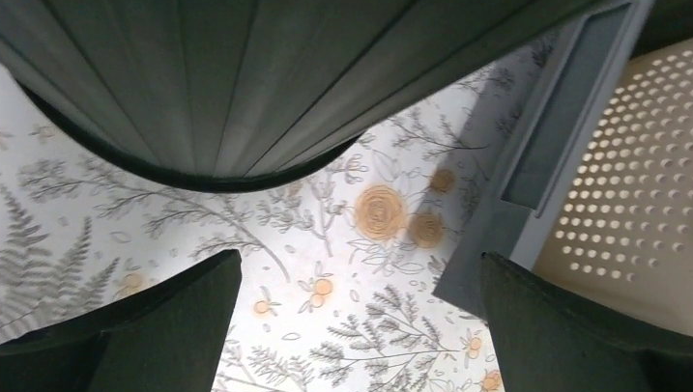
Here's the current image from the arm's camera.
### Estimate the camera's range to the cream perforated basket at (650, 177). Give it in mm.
239 mm.

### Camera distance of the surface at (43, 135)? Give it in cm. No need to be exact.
23 cm.

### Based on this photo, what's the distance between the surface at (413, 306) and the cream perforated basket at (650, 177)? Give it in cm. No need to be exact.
18 cm.

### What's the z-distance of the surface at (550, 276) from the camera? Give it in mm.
275 mm.

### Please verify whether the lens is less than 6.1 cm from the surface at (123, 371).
No.

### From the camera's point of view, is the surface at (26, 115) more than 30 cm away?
No.

